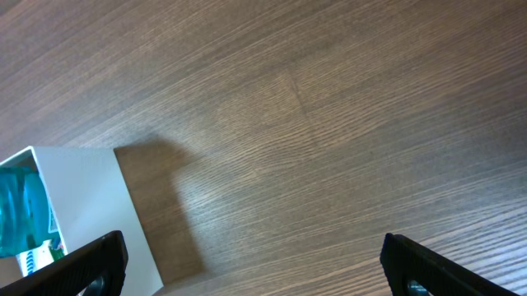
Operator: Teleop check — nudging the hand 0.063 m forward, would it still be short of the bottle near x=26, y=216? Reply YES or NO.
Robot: YES
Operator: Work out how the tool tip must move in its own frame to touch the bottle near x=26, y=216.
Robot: left: 8 in / down: 3 in / forward: 4 in
